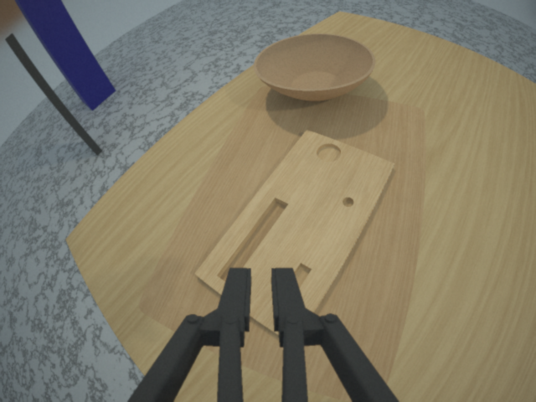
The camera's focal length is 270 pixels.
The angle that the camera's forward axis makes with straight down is 33°.
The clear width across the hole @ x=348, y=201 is 1 cm.
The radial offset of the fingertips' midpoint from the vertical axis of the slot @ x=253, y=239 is 7 cm.
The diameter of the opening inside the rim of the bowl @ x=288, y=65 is 17 cm.
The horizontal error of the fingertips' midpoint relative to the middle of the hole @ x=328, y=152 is 18 cm.
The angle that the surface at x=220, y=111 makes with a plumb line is 90°.
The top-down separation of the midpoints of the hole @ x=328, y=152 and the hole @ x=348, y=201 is 7 cm.
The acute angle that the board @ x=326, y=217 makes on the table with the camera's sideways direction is 55°.
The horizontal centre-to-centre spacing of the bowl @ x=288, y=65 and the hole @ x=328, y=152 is 15 cm.
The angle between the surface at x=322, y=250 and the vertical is 90°.
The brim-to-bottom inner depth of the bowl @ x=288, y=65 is 5 cm.
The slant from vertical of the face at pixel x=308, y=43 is 34°.
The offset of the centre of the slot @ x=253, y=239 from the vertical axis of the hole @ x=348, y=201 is 10 cm.
